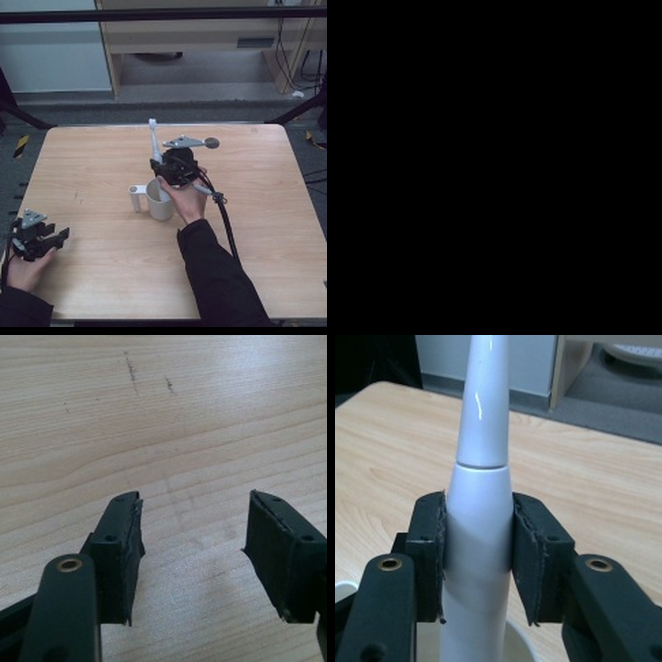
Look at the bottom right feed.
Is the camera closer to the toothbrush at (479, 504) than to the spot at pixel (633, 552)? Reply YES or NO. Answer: YES.
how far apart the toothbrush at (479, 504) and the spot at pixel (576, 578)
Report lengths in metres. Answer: ~0.032 m.
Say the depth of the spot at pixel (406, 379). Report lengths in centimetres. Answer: ~127.6 cm.
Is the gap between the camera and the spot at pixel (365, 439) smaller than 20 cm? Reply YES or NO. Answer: NO.
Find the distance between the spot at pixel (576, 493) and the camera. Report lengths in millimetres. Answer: ~321 mm.
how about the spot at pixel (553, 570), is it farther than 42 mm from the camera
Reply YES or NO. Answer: YES.
